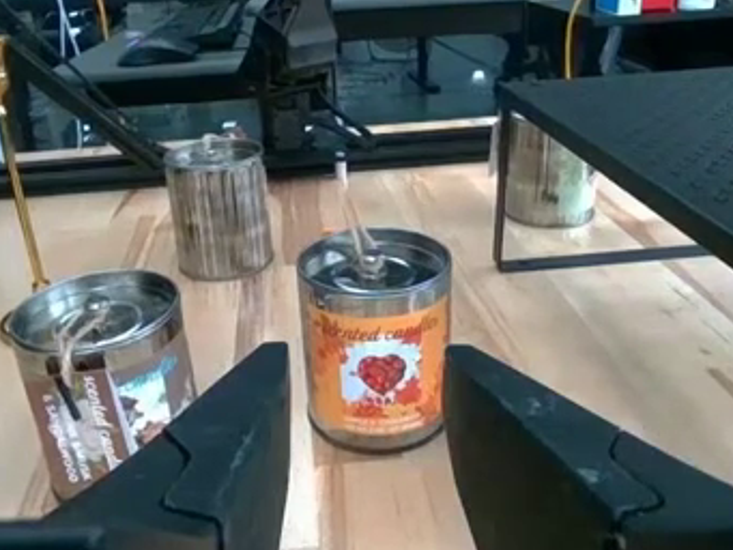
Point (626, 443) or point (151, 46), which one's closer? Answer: Point (626, 443)
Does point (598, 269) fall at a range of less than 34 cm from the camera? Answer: No
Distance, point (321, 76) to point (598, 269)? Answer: Approximately 34.4 cm
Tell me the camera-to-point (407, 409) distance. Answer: Approximately 34.5 cm
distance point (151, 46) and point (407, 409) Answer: Approximately 103.5 cm
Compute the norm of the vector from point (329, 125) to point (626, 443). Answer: Approximately 71.2 cm
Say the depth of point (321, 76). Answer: Approximately 70.9 cm
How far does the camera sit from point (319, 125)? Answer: Approximately 76.1 cm
